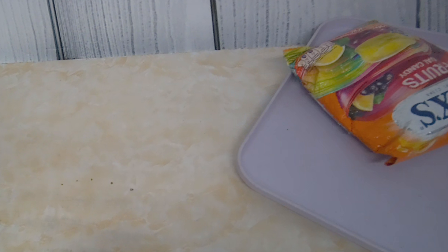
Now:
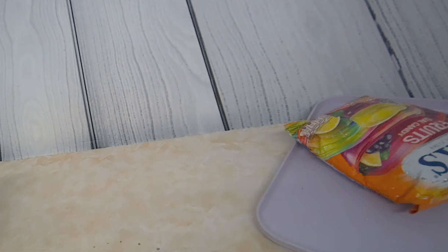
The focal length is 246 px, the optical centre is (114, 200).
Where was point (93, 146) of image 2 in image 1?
[59, 55]
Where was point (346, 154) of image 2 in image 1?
[341, 93]
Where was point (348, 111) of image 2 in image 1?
[354, 39]
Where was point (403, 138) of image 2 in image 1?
[403, 80]
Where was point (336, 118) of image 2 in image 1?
[341, 48]
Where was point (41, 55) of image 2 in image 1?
out of view
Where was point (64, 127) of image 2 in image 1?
[21, 26]
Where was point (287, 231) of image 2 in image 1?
[265, 176]
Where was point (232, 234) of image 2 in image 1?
[209, 177]
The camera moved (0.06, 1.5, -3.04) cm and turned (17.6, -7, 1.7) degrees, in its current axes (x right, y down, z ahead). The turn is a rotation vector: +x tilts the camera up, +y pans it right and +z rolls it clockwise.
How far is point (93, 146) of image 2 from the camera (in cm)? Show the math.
Same point in image 1: (59, 55)
Lens distortion: small, but non-square pixels can throw off triangulation
Depth ≈ 45.4 cm
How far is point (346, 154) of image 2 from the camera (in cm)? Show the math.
Same point in image 1: (341, 93)
Lens distortion: small, but non-square pixels can throw off triangulation
Depth ≈ 24.9 cm
